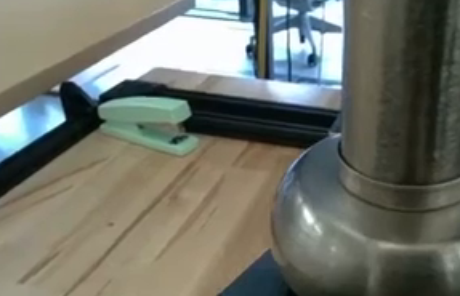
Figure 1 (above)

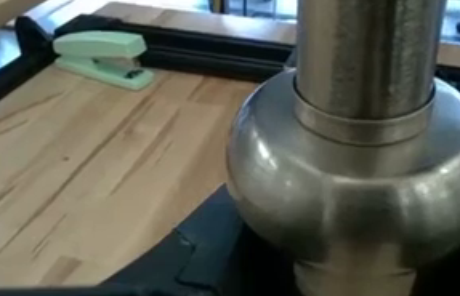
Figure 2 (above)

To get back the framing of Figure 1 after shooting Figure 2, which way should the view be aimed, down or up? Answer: up
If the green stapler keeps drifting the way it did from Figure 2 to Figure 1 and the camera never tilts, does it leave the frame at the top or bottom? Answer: bottom
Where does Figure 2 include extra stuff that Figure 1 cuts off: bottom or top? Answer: bottom
